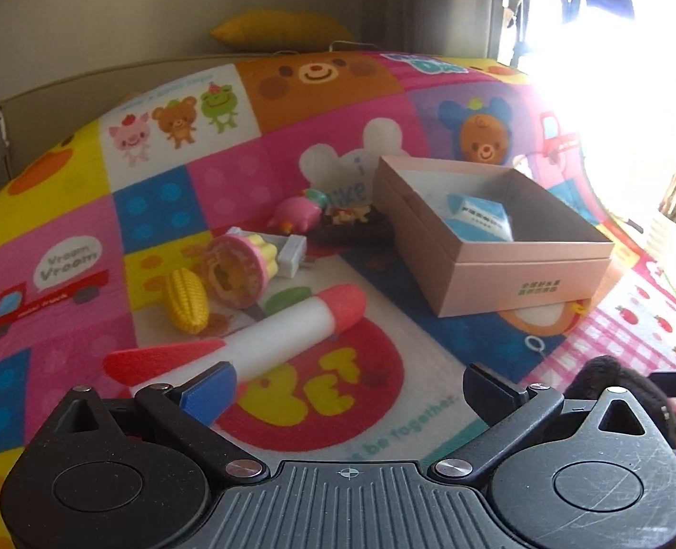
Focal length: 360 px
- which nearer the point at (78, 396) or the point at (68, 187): the point at (78, 396)
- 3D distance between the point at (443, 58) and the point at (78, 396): 751 millimetres
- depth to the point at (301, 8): 964 millimetres
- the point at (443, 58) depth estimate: 593 millimetres
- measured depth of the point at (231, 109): 389 millimetres
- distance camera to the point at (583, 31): 1618 millimetres
